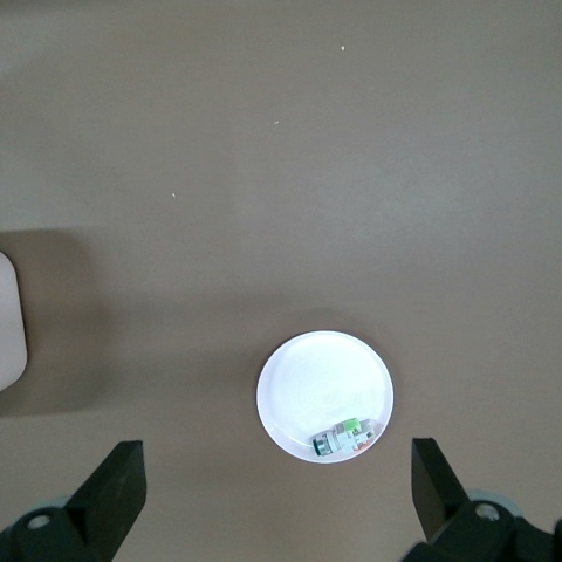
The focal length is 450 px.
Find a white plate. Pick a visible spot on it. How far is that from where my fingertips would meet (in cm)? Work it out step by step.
Where the fingertips would meet: pixel (278, 447), depth ≈ 16.4 cm
White plate: pixel (312, 386), depth ≈ 61.9 cm
Forward = object depth − fingertip depth = 61.9 − 16.4 = 45.5 cm
Right of the fingertips ≈ 1.6 cm
Down from the fingertips ≈ 8.2 cm
Straight-line distance = √(forward² + right² + down²) = √(45.5² + 1.6² + 8.2²) = 46.3 cm
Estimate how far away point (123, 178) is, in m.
0.60
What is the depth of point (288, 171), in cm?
60.0
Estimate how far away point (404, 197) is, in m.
0.60
